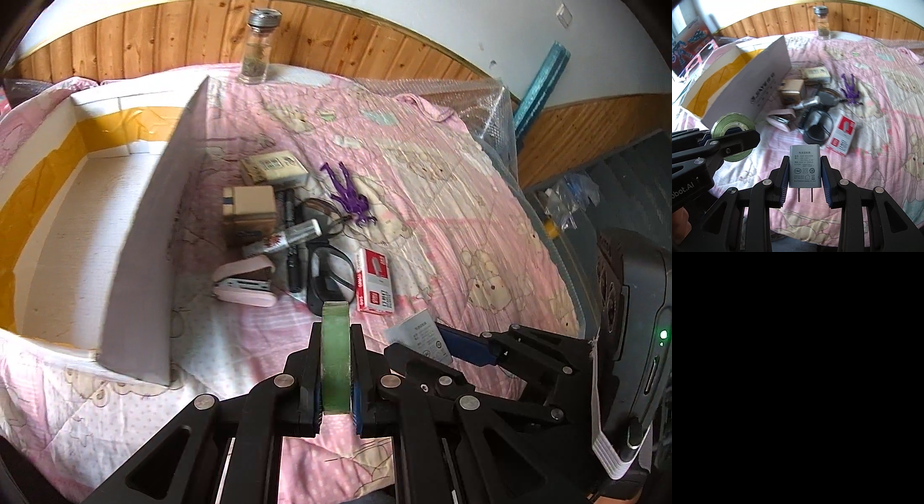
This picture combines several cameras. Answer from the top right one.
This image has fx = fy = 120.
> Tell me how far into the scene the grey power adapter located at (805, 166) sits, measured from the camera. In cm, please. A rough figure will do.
Approx. 10 centimetres
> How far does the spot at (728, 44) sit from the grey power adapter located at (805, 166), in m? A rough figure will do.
Approx. 0.85 metres
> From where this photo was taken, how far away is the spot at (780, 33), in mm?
Approx. 578 millimetres
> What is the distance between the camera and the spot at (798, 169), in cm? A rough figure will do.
Approx. 10 centimetres
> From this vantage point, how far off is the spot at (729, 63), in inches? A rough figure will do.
Approx. 14 inches
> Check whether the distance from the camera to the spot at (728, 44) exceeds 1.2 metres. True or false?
False
